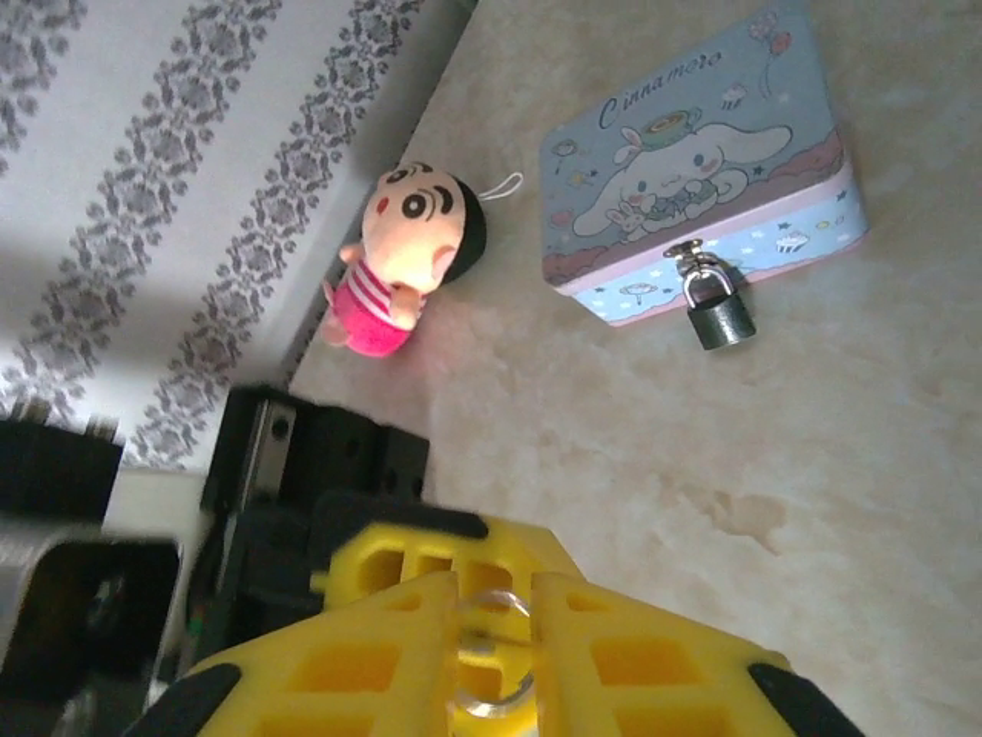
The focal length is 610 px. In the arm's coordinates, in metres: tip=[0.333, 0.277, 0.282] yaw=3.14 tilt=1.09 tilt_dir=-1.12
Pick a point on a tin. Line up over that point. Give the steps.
Tin: at (691, 171)
Where the gripper would land: (865, 650)
Gap right in the picture: about -0.009 m
Gap up in the picture: about 0.242 m
Picture right, in the arm's axes = (cos(yaw), sin(yaw)) = (cos(3.14), sin(3.14)) = (-1.000, 0.002)
Picture up, in the arm's axes = (-sin(yaw), cos(yaw)) = (-0.002, -1.000)
Move = gap right * picture right + gap up * picture up = -0.009 * (-1.000, 0.002) + 0.242 * (-0.002, -1.000) = (0.009, -0.242) m
New position = tip + move = (0.333, 0.277) + (0.009, -0.242) = (0.342, 0.035) m
Length of the move = sqrt(0.009^2 + (-0.242)^2) = 0.242 m
Lined up before moving (within 0.02 m)? 0.242 >= 0.02, so no
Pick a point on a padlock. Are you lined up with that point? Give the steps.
Padlock: at (717, 318)
Where the gripper would land: (865, 650)
Gap right in the picture: about -0.027 m
Gap up in the picture: about 0.178 m
Picture right, in the arm's axes = (cos(yaw), sin(yaw)) = (cos(3.14), sin(3.14)) = (-1.000, 0.002)
Picture up, in the arm's axes = (-sin(yaw), cos(yaw)) = (-0.002, -1.000)
Move = gap right * picture right + gap up * picture up = -0.027 * (-1.000, 0.002) + 0.178 * (-0.002, -1.000) = (0.027, -0.178) m
New position = tip + move = (0.333, 0.277) + (0.027, -0.178) = (0.360, 0.099) m
Length of the move = sqrt(0.027^2 + (-0.178)^2) = 0.180 m
Lined up (within 0.02 m)? 0.180 >= 0.02, so no
